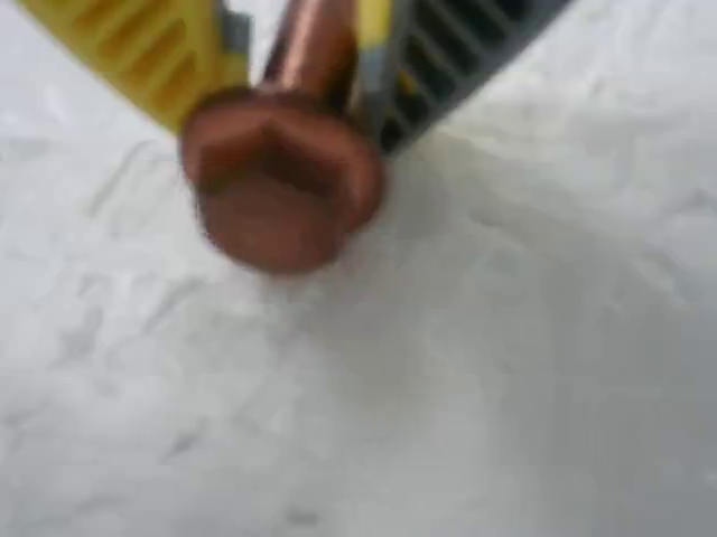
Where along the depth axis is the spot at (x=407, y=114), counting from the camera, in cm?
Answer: ~8.7 cm.
